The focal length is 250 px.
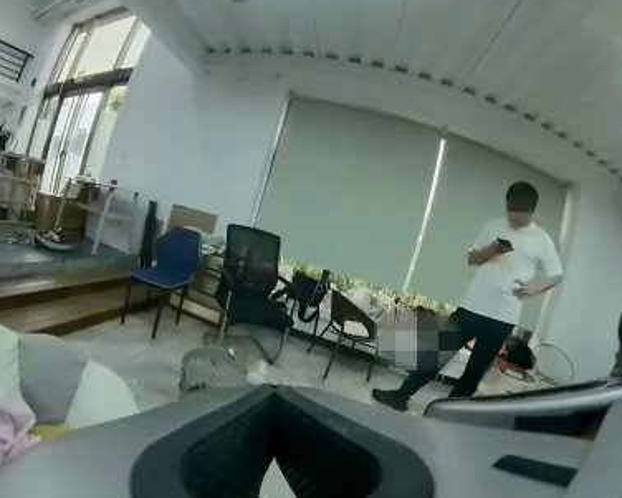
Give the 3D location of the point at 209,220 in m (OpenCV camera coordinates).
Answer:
(-1.077, -0.315, 2.526)

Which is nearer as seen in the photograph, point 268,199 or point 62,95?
point 268,199

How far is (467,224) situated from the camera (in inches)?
98.79

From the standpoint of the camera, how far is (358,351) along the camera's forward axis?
2.398 metres

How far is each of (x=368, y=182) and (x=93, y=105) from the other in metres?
4.702

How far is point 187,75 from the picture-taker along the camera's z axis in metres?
2.598

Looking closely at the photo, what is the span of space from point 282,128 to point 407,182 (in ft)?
4.813

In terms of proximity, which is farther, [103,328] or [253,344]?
[253,344]

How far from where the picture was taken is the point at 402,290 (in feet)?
8.395

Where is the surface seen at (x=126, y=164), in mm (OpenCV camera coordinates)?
(-2335, -1153, 2643)

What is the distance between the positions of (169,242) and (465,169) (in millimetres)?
3017

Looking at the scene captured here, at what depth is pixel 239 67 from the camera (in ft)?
7.838

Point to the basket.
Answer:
(204, 366)

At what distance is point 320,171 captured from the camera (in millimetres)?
2633

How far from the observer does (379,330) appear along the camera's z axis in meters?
2.334

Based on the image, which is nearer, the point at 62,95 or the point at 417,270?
the point at 417,270

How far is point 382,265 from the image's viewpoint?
101.95 inches

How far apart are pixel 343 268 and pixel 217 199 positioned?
152.8 centimetres
